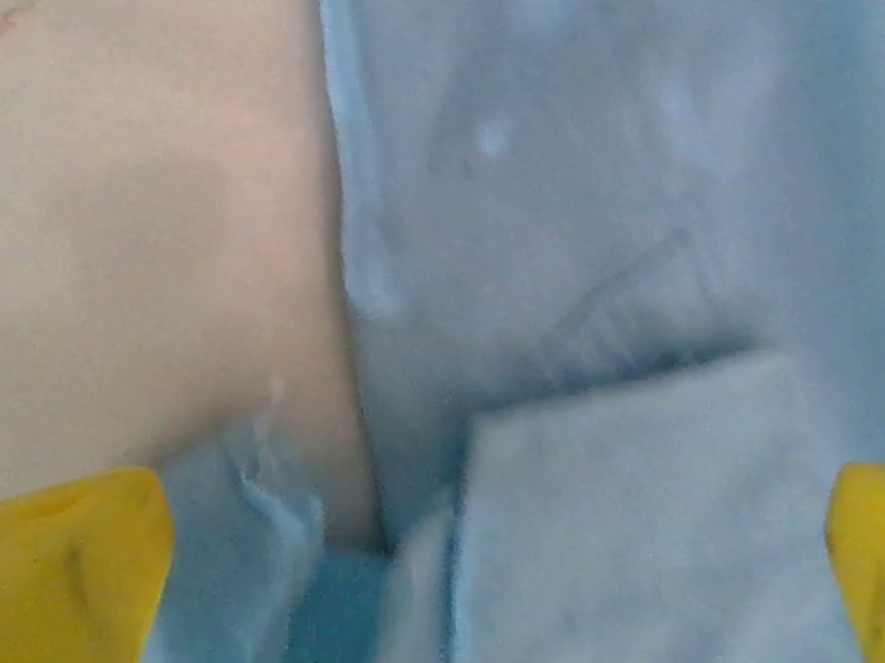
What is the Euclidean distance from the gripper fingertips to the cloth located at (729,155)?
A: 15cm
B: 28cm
A
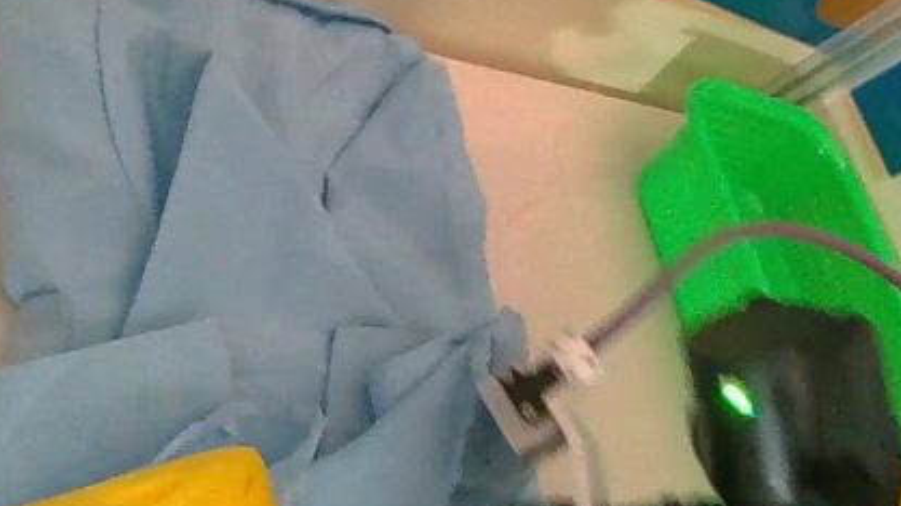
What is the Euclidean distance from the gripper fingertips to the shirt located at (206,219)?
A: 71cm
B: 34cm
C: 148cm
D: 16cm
B
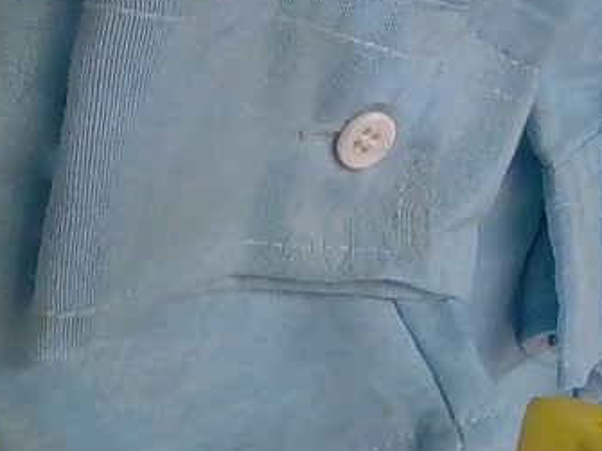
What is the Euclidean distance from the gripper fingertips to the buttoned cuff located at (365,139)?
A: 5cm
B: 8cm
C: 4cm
A
